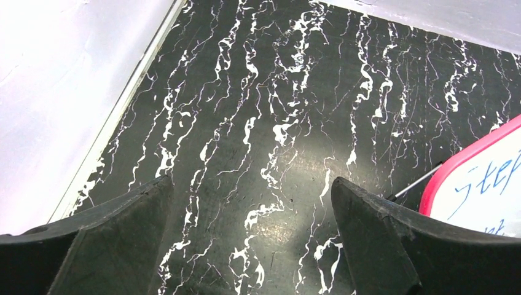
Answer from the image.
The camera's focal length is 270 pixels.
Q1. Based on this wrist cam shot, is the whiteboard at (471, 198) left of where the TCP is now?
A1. no

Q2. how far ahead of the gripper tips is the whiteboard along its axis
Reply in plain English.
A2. 24 mm from the fingertips.

